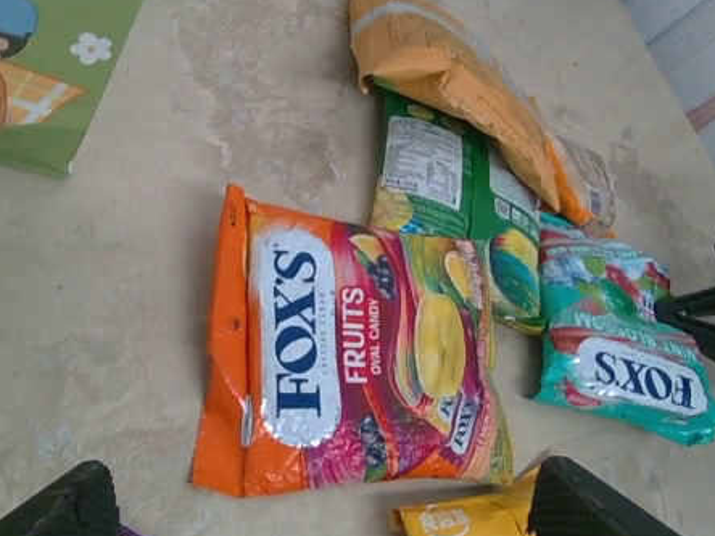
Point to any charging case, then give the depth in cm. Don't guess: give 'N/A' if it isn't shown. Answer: N/A
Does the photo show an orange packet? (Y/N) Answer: Y
